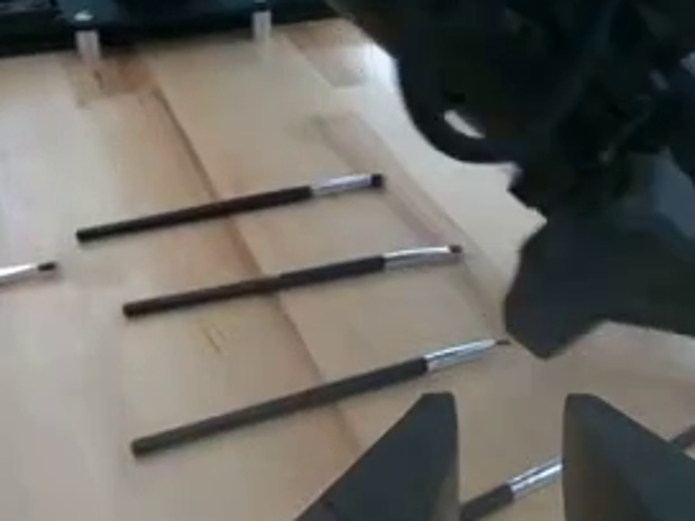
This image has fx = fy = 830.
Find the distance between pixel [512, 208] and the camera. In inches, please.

Roughly 15.5 in.

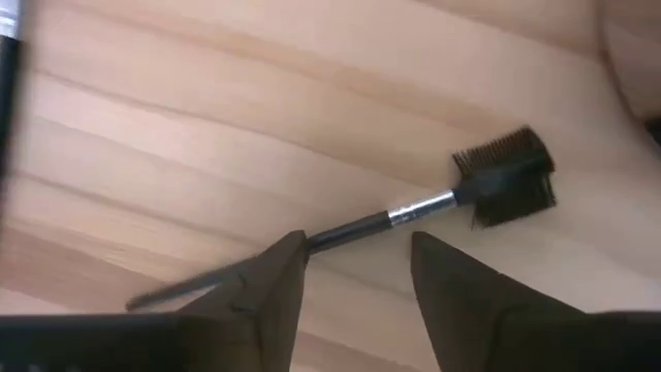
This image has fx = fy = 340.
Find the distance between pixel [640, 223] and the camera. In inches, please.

Roughly 4.0 in.

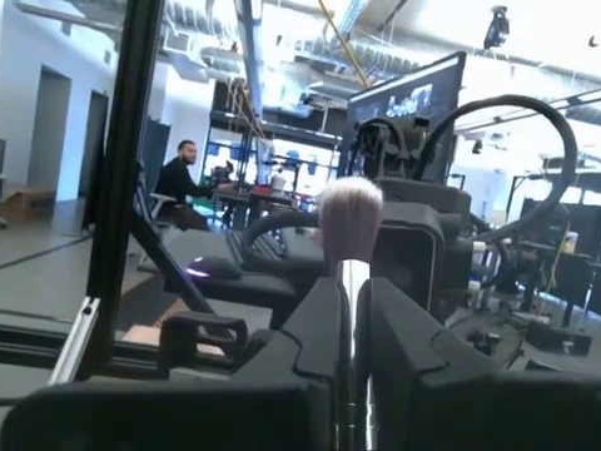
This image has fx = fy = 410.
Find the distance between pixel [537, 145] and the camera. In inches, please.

Roughly 183.1 in.

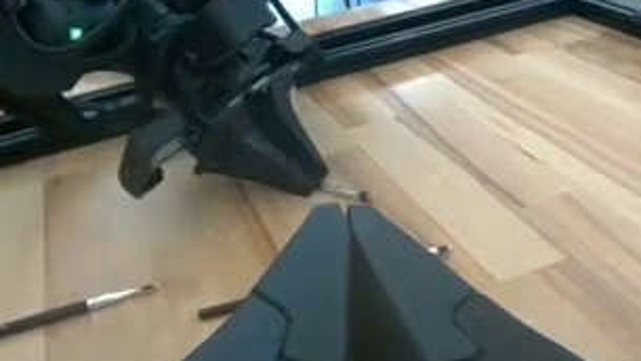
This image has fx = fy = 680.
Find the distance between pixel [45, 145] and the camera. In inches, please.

Roughly 21.8 in.

